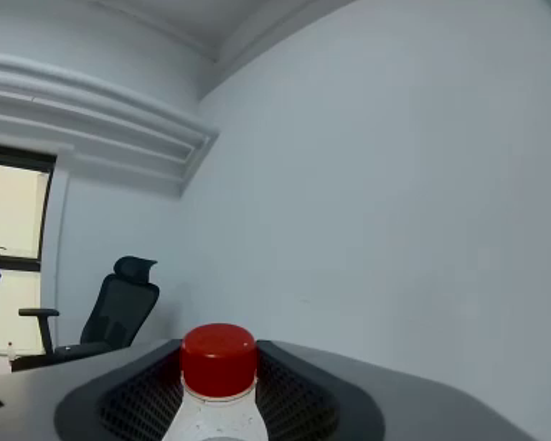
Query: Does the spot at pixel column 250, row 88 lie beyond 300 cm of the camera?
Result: No.
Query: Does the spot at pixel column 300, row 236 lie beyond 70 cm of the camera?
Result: Yes.
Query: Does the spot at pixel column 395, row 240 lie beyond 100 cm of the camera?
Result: No.
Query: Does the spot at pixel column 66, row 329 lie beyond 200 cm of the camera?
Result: No.
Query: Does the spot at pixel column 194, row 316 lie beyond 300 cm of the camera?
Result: No.
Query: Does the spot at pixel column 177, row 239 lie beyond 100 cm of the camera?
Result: Yes.
